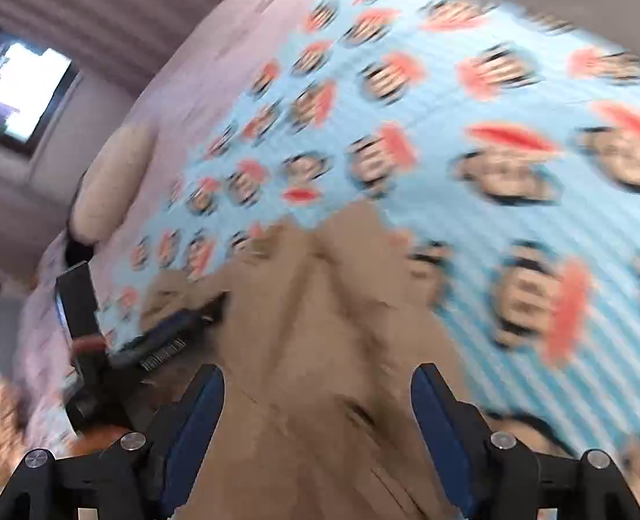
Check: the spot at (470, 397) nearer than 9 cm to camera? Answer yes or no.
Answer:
No
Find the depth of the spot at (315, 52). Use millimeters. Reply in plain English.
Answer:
In camera coordinates, the spot at (315, 52) has a depth of 469 mm.
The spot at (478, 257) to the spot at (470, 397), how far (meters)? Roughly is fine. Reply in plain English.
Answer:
The direct distance between the spot at (478, 257) and the spot at (470, 397) works out to 0.10 m.
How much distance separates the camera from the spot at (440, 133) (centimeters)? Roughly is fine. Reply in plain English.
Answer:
In this image, the depth of the spot at (440, 133) is roughly 29 cm.
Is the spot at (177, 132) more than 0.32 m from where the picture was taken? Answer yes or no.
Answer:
Yes
